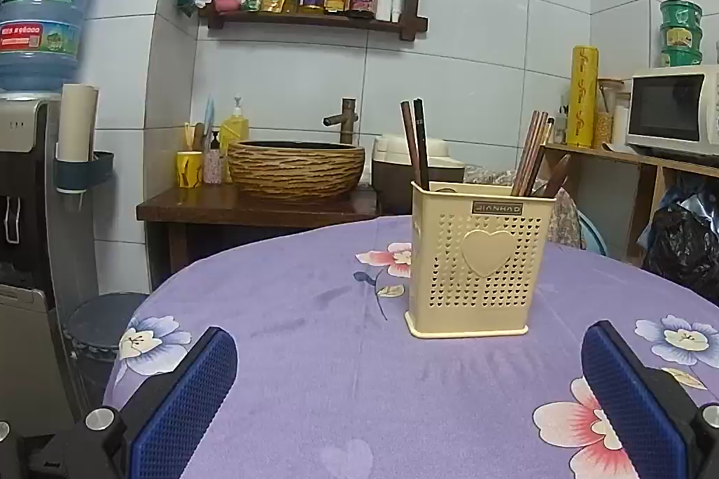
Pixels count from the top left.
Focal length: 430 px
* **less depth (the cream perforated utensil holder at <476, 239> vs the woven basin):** the cream perforated utensil holder
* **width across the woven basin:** 0.142 meters
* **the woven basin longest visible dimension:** 0.343 meters
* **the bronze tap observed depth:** 1.325 meters
